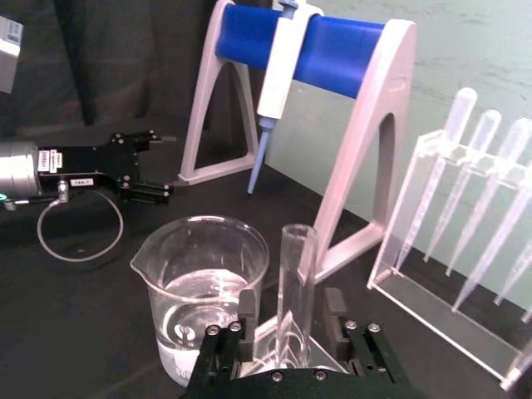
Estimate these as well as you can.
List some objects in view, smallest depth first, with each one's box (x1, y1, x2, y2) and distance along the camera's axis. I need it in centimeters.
1. plastic transfer pipette: [446, 118, 532, 275], 25.5 cm
2. plastic transfer pipette: [453, 163, 532, 311], 25.9 cm
3. plastic transfer pipette: [425, 110, 501, 262], 25.9 cm
4. plastic transfer pipette: [396, 88, 478, 270], 26.6 cm
5. glass beaker: [131, 216, 269, 386], 30.3 cm
6. white and blue micropipette: [248, 0, 323, 194], 33.3 cm

